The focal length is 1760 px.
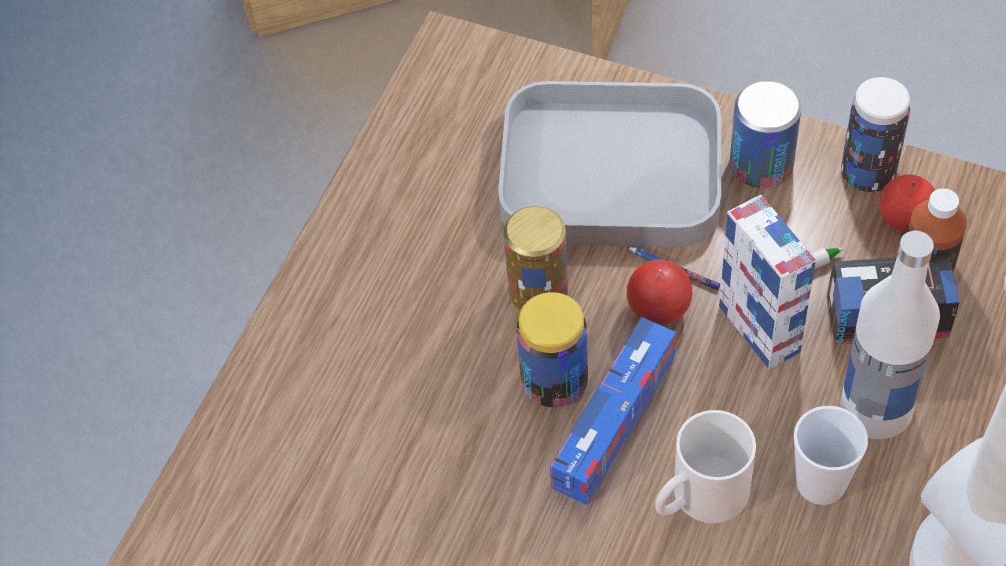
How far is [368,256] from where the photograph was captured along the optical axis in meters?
2.002

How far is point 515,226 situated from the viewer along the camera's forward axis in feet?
6.114

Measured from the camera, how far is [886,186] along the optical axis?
1.961 m

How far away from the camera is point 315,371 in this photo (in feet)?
6.299

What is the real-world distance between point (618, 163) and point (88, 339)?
1231 millimetres

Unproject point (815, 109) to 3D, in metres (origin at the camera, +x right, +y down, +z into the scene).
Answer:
(0.556, -0.308, 3.124)

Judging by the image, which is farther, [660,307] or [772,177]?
[772,177]

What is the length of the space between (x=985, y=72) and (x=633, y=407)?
1.595 metres

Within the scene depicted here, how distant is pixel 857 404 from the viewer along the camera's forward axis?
1803mm

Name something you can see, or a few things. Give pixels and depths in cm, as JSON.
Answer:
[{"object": "can", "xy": [535, 254], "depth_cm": 184.5}, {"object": "jar", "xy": [875, 134], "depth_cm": 192.1}]

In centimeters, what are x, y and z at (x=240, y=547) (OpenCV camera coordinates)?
(-27.0, 27.2, 180.6)

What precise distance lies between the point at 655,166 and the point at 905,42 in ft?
4.310

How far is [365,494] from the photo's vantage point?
6.012 feet

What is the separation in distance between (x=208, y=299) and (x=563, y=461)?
1.315 metres

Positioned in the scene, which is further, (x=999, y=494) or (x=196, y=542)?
(x=196, y=542)

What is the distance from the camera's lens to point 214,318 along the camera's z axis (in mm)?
2944

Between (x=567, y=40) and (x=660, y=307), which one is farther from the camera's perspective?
(x=567, y=40)

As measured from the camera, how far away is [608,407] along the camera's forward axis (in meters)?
1.818
